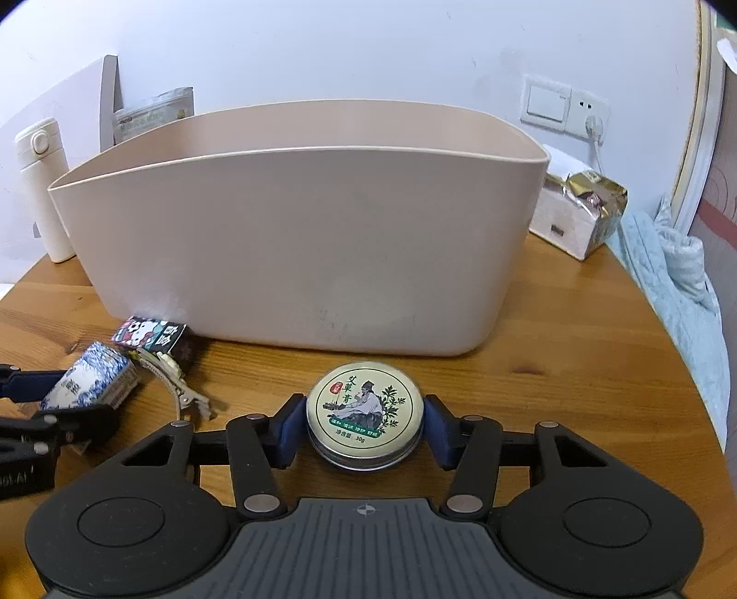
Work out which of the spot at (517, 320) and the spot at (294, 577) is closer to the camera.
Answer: spot at (294, 577)
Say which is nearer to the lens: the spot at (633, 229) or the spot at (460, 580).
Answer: spot at (460, 580)
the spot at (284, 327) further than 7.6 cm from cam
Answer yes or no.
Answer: yes
